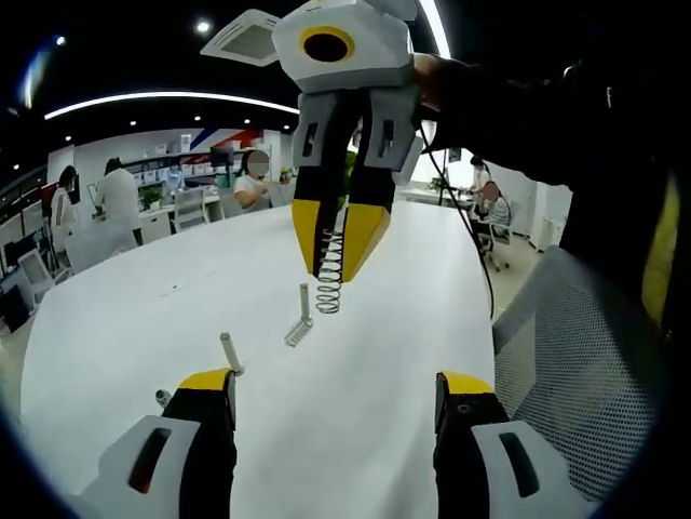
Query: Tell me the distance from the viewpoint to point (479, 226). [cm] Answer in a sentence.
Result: Looking through the camera, point (479, 226) is about 255.4 cm away.
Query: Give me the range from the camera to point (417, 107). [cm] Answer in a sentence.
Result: Looking through the camera, point (417, 107) is about 10.6 cm away.
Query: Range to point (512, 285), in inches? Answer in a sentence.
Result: The estimated depth of point (512, 285) from the camera is 82.9 in.
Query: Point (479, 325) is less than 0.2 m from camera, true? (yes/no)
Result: No
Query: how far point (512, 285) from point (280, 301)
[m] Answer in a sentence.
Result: Point (512, 285) and point (280, 301) are 2.722 m apart.
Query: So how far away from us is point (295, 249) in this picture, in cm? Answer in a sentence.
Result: The distance from the camera to point (295, 249) is 63.7 cm.
